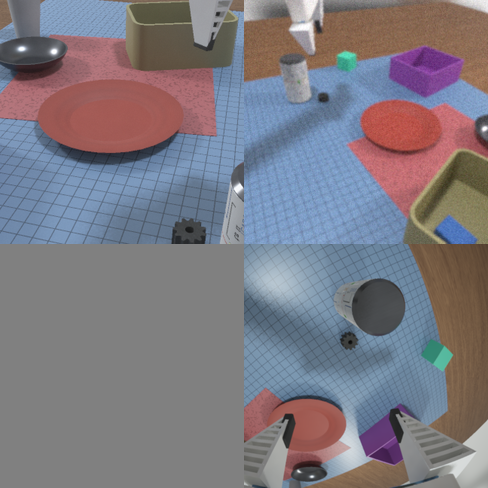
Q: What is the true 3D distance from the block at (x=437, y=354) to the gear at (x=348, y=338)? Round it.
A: Approx. 20 centimeters
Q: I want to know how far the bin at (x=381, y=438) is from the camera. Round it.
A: Approx. 39 centimeters
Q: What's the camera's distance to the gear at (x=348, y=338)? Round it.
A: Approx. 28 centimeters
